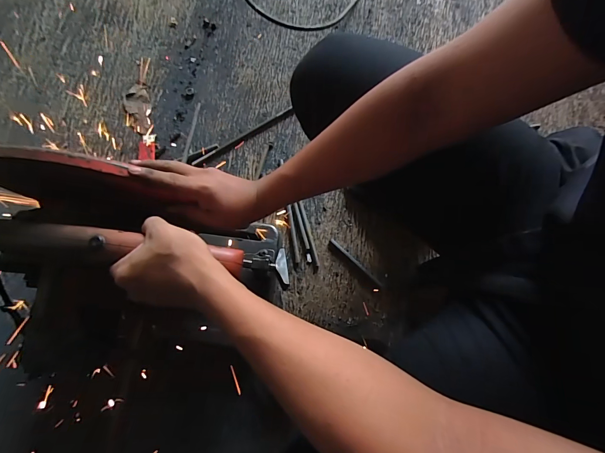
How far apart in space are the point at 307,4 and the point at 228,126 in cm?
41.6

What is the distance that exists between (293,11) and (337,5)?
122 millimetres

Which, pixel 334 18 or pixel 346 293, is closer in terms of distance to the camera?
pixel 346 293

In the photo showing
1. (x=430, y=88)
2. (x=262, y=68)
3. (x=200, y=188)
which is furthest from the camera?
(x=262, y=68)

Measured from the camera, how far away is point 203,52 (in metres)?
0.85

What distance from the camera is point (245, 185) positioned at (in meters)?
0.41

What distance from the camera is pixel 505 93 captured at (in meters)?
0.25

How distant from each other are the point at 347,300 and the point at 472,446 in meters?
0.54

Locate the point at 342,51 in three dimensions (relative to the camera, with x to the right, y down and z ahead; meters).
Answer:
(0.049, -0.213, 0.391)

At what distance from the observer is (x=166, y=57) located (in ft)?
2.80

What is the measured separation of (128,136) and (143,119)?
0.202ft

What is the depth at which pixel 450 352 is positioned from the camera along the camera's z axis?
1.156ft

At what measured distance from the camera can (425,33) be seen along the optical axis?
852 millimetres

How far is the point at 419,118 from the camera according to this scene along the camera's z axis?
28.3cm

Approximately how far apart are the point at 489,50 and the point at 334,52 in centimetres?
20.1

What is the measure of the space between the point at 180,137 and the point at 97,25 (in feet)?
1.38

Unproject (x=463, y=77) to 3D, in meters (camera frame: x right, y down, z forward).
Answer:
(0.127, -0.117, 0.252)

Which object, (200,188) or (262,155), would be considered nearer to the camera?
(200,188)

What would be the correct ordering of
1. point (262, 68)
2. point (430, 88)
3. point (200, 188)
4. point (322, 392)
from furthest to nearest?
point (262, 68) > point (200, 188) > point (430, 88) > point (322, 392)

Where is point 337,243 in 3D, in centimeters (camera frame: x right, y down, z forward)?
(8.0, 4.0, 73.7)

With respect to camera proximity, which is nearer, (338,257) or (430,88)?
(430,88)

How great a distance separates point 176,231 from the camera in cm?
30.9

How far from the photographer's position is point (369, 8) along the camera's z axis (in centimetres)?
86.9
